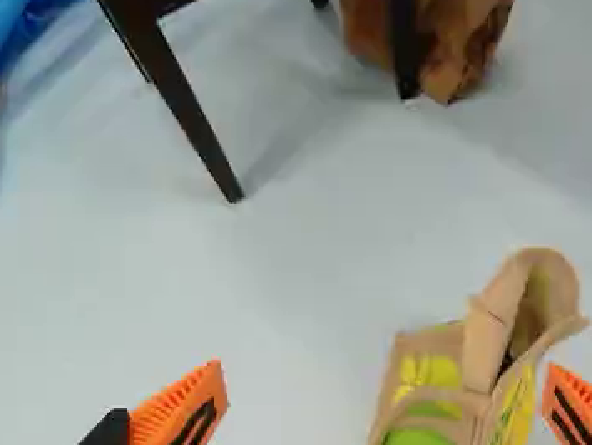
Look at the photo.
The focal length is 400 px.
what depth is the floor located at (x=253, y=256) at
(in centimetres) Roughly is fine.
I'd say 77 cm.
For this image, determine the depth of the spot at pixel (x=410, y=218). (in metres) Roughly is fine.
About 0.76 m.
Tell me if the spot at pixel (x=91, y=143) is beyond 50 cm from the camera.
yes
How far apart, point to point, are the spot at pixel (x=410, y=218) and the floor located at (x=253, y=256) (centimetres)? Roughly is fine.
The distance is about 30 cm.
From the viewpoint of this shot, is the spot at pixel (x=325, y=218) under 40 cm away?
no
